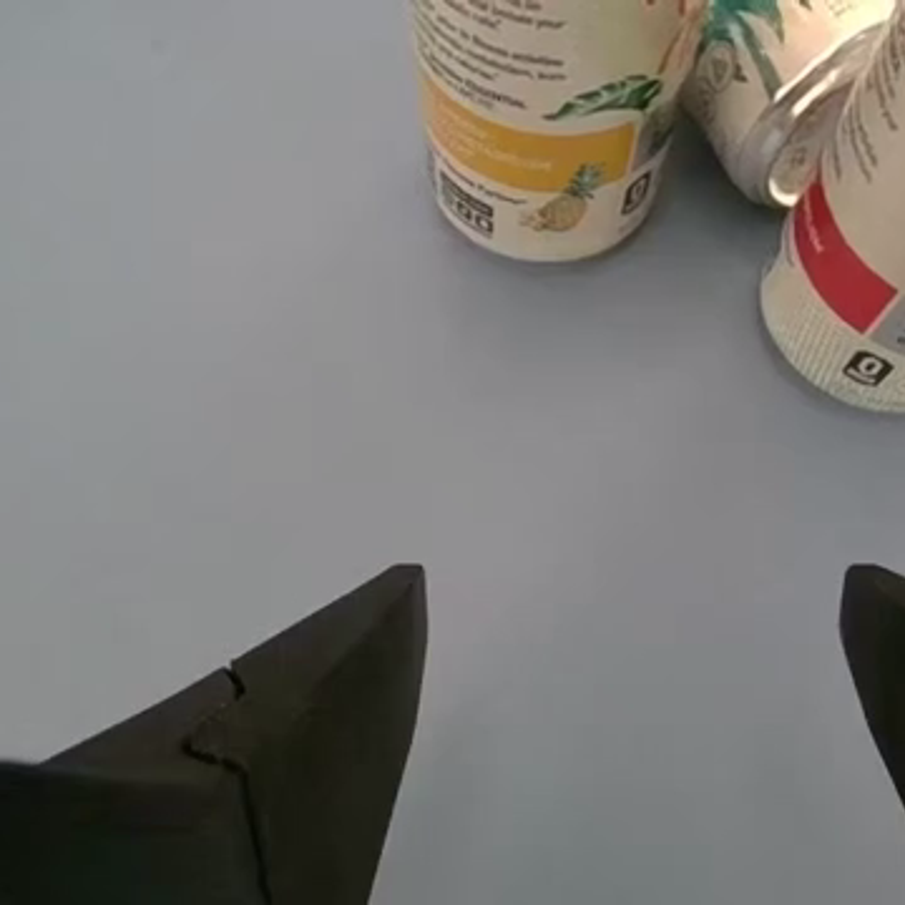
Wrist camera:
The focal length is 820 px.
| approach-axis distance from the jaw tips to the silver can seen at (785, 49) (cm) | 9 |
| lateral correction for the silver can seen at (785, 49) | right |
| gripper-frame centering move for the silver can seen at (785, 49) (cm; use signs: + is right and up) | (4, 8) |
